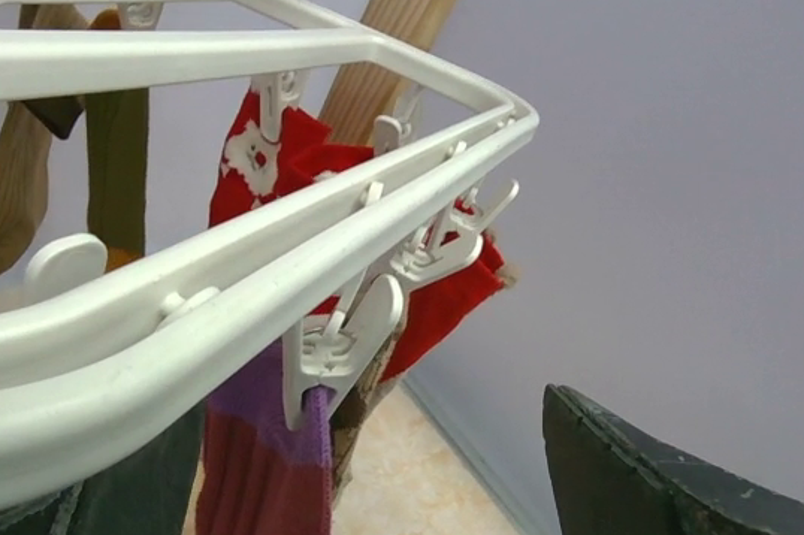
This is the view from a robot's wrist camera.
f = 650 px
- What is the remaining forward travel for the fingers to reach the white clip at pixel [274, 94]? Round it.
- 24 cm along the approach axis.
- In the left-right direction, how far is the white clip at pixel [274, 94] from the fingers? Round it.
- Estimate: 5 cm left.
